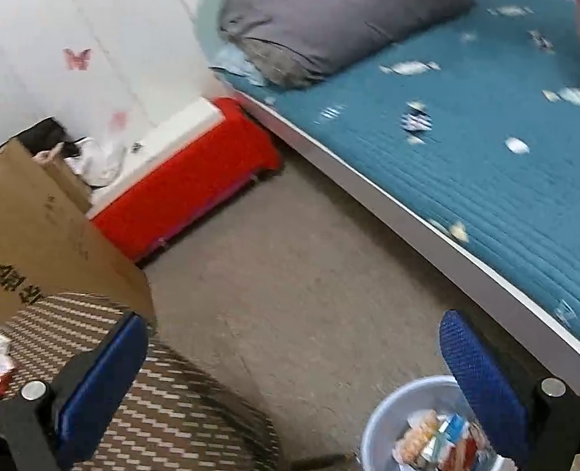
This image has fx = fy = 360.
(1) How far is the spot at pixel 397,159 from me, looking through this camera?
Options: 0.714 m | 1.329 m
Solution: 0.714 m
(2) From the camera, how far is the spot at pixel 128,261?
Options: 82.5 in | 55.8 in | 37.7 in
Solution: 55.8 in
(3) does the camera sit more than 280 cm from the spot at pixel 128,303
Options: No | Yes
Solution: No
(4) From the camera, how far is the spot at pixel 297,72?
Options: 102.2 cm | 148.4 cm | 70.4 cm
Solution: 102.2 cm
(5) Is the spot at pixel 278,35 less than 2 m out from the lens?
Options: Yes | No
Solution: Yes
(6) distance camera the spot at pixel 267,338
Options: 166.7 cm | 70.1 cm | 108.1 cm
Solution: 108.1 cm
